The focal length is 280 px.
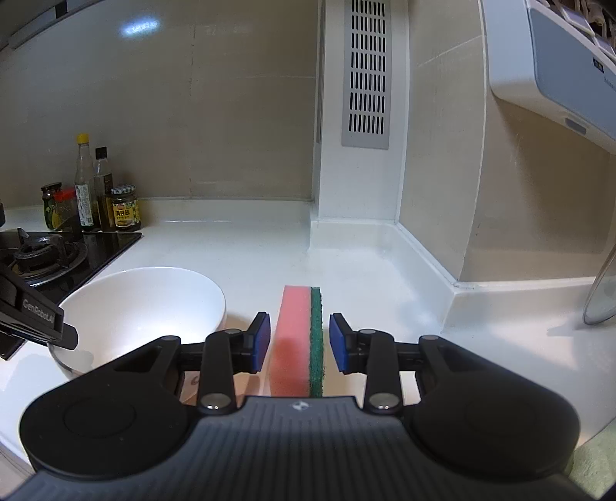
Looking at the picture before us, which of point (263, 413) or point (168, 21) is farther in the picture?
point (168, 21)

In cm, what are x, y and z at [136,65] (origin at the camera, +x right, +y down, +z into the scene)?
(-38.8, -43.4, 49.8)

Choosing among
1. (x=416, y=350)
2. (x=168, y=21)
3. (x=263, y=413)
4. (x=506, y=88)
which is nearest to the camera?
(x=263, y=413)

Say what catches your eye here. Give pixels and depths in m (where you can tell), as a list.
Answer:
- white vented column [362,116]: 0.431 m
- glass lid [601,293]

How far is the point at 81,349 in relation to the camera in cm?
18.7

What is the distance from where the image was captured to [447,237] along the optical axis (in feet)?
1.03

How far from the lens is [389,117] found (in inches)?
16.95

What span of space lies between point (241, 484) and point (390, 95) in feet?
1.67

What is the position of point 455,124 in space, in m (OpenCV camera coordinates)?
(0.182, -0.145, 0.280)

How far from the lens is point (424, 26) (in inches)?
12.18

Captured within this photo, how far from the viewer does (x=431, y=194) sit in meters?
0.36

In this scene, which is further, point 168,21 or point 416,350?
point 168,21

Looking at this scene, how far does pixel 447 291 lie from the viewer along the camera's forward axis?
0.29 metres

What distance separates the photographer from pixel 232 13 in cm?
46.5

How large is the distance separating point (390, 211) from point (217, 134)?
395 mm

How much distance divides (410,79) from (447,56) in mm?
139

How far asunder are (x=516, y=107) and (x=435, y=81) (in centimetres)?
13.8

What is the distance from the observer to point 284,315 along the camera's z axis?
215mm
